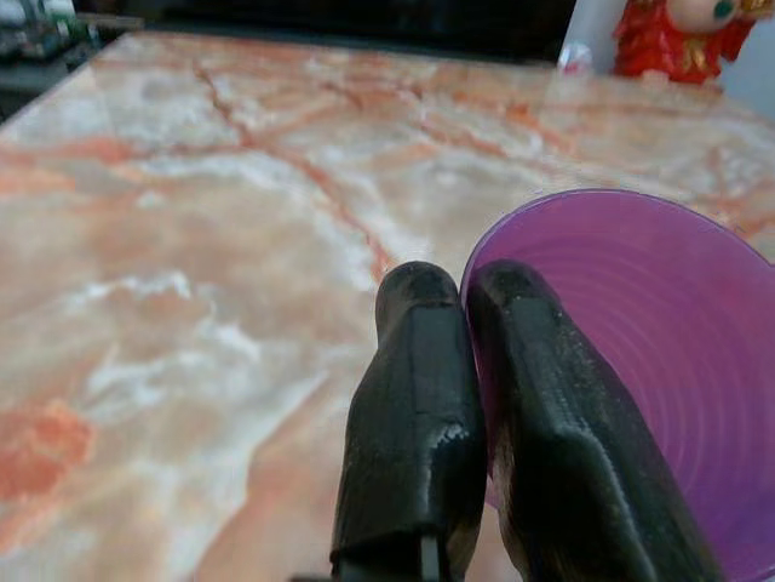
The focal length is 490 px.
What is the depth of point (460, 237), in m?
0.35
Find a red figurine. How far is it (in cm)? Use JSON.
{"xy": [676, 39], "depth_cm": 106.0}
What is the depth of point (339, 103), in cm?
53.1
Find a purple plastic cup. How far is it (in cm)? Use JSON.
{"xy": [671, 296], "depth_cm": 12.6}
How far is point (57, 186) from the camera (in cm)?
34.4
